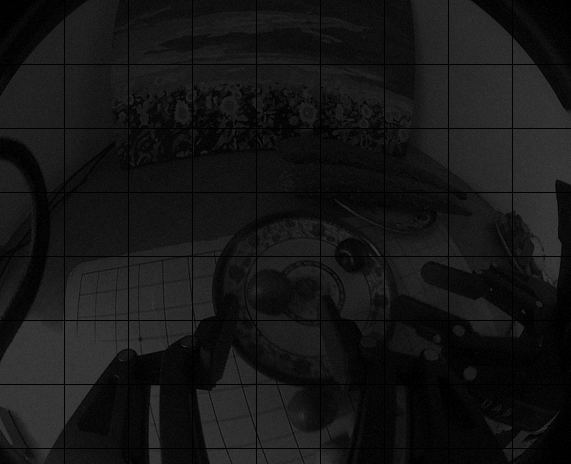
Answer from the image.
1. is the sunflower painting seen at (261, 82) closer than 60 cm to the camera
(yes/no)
Yes
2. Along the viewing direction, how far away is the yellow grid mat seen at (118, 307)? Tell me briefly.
Somewhere near 14.0 cm.
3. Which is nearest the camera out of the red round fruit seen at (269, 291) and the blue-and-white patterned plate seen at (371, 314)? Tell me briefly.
The red round fruit is nearer.
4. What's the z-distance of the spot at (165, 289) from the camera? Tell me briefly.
15.7 cm from the camera.
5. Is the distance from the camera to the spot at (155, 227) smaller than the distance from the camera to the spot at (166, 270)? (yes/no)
No
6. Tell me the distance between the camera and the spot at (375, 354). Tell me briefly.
Looks like 6.8 cm.
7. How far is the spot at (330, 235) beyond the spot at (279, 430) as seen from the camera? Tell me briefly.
Roughly 9.2 cm.
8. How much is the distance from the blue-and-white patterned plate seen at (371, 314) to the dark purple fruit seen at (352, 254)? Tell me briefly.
My estimate is 5.2 cm.
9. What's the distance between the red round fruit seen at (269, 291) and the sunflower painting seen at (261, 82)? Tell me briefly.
About 26.0 cm, straight-line.
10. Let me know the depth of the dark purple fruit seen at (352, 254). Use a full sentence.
The dark purple fruit seen at (352, 254) sits about 16.6 cm away.
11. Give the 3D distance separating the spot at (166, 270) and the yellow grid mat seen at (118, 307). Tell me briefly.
The distance is about 5.6 cm.
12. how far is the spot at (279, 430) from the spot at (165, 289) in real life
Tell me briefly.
13.7 cm or so.
